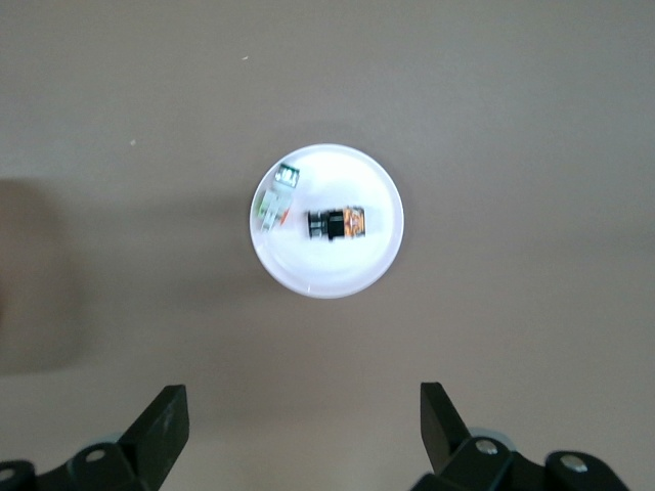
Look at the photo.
Question: What's the sideways direction that gets the gripper clear of the small pink plate located at 328,274?
Answer: left

Question: Would the fingertips stop short of being level with the orange switch located at 338,222 if the gripper moved 20 centimetres the way it points? Reply YES or NO.
Answer: YES

Question: i want the small pink plate located at 328,274 where the orange switch located at 338,222 is. how far left/right, up/down and forward/back in camera terms?
Answer: 1.2 centimetres to the right, 6.4 centimetres up, 3.5 centimetres back

Question: Is the direct distance between the small white-and-green component located at 274,205 and the gripper's fingertips at most 20 centimetres? Reply YES or NO.
Answer: NO

